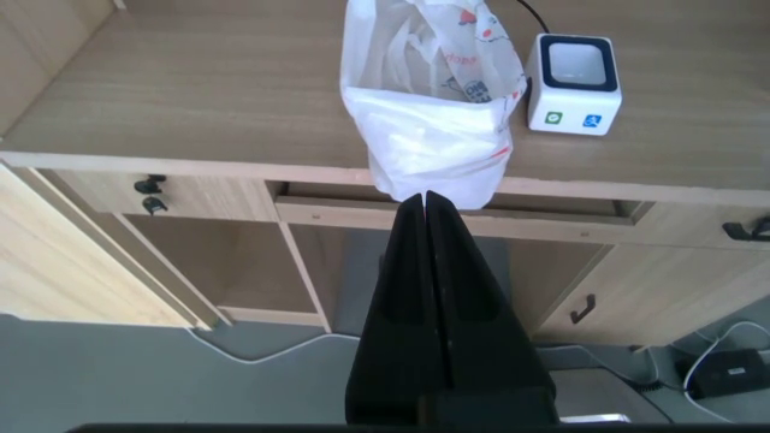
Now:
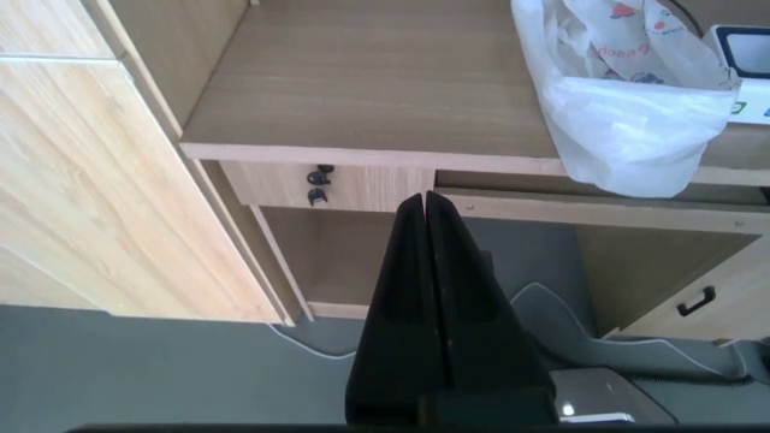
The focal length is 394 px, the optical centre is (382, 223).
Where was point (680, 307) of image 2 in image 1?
[572, 314]
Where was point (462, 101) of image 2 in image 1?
[293, 110]
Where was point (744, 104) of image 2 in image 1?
[560, 114]
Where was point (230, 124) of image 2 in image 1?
[53, 133]
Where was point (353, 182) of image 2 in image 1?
[191, 191]
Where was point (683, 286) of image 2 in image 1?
[567, 294]
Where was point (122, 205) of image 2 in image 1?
out of view
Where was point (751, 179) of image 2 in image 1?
[567, 191]
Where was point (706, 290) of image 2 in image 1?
[588, 298]
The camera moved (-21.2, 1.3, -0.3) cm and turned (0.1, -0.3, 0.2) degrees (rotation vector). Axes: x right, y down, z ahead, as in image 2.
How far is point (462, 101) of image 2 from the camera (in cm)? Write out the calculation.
In image 1: (293, 110)
Lens distortion: small
With the camera's turn undone = (293, 110) rotated by (-0.1, 0.3, -0.2) degrees = (295, 111)
Disparity in x = 295 − 462 = -167 px
Pixels from centre = 295 − 382 = -87 px
Depth = (focal length × move right − pixels from centre × move ahead) / disparity = (394 × (-21.2) − (-87) × (-0.3)) / (-167) = (-8352.8 − 26.1) / (-167) = -8378.9 / (-167) = 50.2 cm
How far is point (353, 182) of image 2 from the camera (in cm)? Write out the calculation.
In image 1: (191, 191)
Lens distortion: small
With the camera's turn undone = (191, 191) rotated by (-0.1, 0.3, -0.2) degrees = (193, 192)
Disparity in x = 193 − 353 = -160 px
Pixels from centre = 193 − 382 = -189 px
Depth = (focal length × move right − pixels from centre × move ahead) / disparity = (394 × (-21.2) − (-189) × (-0.3)) / (-160) = (-8352.8 − 56.7) / (-160) = -8409.5 / (-160) = 52.6 cm
